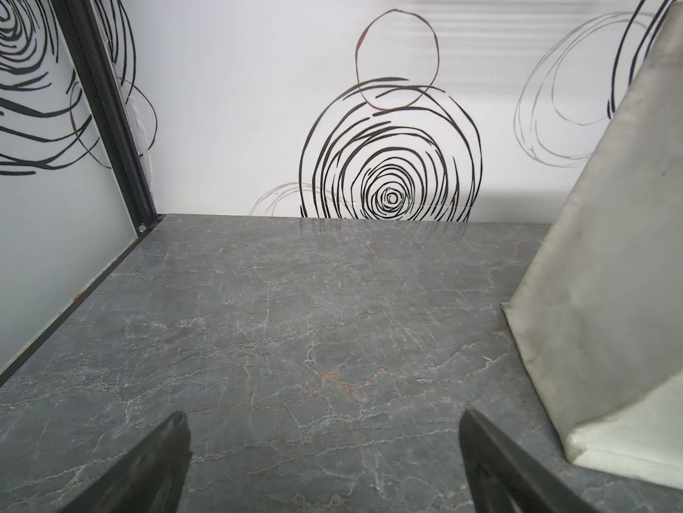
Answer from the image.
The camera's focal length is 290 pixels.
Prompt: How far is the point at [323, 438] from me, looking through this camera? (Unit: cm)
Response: roughly 20.4 cm

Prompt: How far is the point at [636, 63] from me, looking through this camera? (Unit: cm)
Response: roughly 44.2 cm

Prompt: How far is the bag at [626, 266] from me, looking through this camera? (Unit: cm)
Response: roughly 19.1 cm

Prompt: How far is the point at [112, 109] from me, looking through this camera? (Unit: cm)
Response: roughly 38.8 cm

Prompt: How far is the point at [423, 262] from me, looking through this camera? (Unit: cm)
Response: roughly 39.0 cm

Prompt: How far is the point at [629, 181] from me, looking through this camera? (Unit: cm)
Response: roughly 20.1 cm

